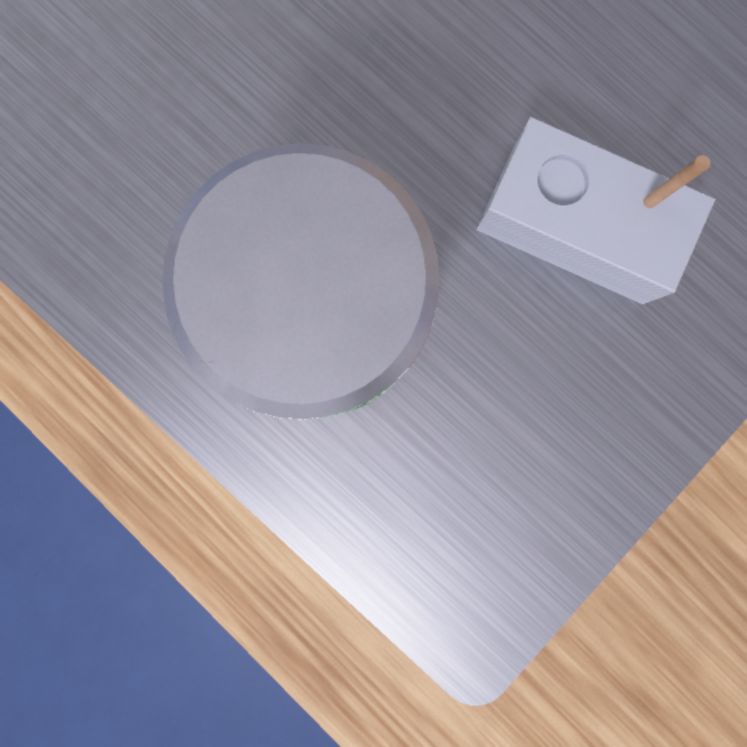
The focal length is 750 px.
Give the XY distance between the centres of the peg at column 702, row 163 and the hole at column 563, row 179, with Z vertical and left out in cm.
3 cm
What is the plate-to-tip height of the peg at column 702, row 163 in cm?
4 cm
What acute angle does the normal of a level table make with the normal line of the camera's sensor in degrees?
2°
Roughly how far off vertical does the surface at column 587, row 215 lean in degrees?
90°
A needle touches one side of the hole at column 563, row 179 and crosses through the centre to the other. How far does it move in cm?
2 cm
